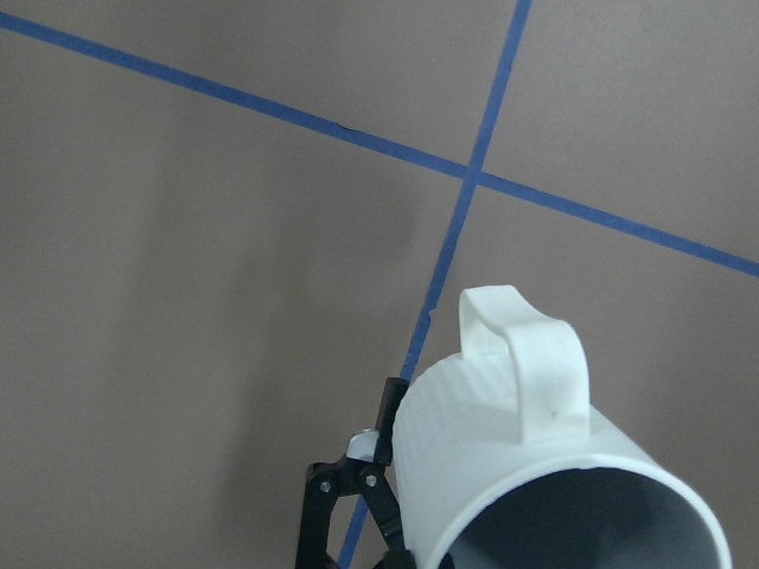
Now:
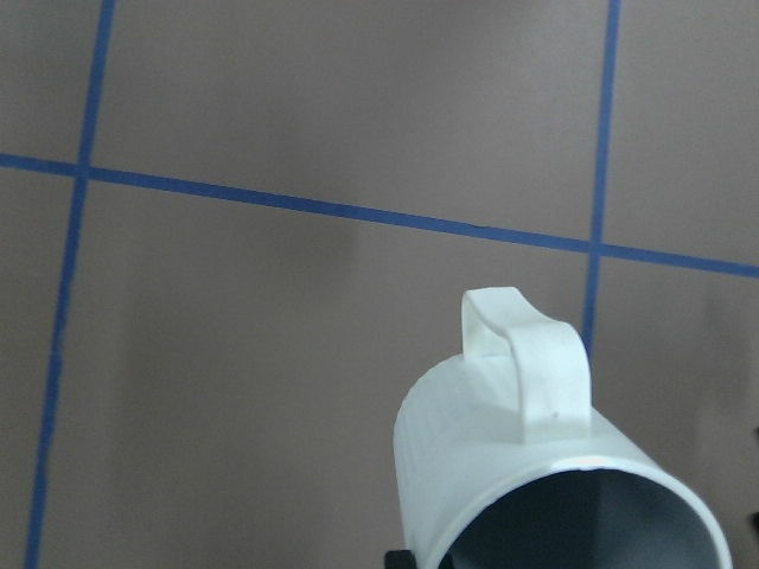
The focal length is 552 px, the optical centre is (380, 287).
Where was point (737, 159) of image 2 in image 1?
[652, 104]
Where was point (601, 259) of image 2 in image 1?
[477, 188]
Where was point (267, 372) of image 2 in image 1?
[91, 246]
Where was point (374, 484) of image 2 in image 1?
[188, 382]
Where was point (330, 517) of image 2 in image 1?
[136, 407]
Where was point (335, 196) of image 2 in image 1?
[193, 66]
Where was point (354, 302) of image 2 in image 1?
[195, 188]
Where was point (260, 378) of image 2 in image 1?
[82, 251]
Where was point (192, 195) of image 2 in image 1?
[36, 39]
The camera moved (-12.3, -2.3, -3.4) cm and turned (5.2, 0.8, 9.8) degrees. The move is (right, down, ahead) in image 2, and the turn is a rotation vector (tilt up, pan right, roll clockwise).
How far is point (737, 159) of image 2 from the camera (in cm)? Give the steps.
In image 1: (652, 104)
Lens distortion: small
With the camera's turn undone = (652, 104) rotated by (-5.2, -0.8, -9.8) degrees = (605, 118)
Parallax in x = 605 - 737 = -132 px
Pixels from centre = 605 - 380 = 225 px
Depth = (focal length * move right - pixels from centre * move ahead) / parallax = (552 * (-12.3) - 225 * (-3.4)) / (-132) = (-6789.6 - (-765)) / (-132) = -6024.6 / (-132) = 45.6 cm
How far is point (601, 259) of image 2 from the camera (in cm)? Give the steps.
In image 1: (477, 188)
Lens distortion: small
With the camera's turn undone = (477, 188) rotated by (-5.2, -0.8, -9.8) degrees = (454, 225)
Parallax in x = 454 - 601 = -147 px
Pixels from centre = 454 - 380 = 74 px
Depth = (focal length * move right - pixels from centre * move ahead) / parallax = (552 * (-12.3) - 74 * (-3.4)) / (-147) = (-6789.6 - (-251.6)) / (-147) = -6538 / (-147) = 44.5 cm
